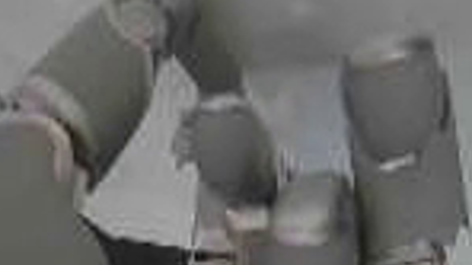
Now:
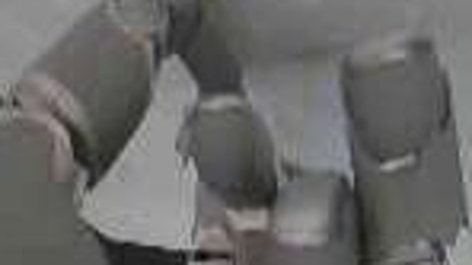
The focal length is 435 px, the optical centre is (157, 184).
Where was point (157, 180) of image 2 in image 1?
[157, 180]
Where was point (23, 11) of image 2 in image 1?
[25, 16]
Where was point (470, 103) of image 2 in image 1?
[457, 111]
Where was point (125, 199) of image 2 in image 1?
[125, 199]
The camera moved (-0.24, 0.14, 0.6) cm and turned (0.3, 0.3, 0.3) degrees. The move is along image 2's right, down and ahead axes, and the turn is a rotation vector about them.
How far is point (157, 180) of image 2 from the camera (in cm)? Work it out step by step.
In image 1: (157, 180)
Lens distortion: small
Corrected for the turn = (157, 180) rotated by (-0.3, -0.3, -0.3) degrees = (155, 182)
Parallax in x = 155 - 157 = -2 px, too small to triangulate
Depth ~ 26.5 cm
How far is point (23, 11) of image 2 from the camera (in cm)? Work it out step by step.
In image 1: (25, 16)
Lens distortion: too large to triangulate
Depth ~ 17.8 cm
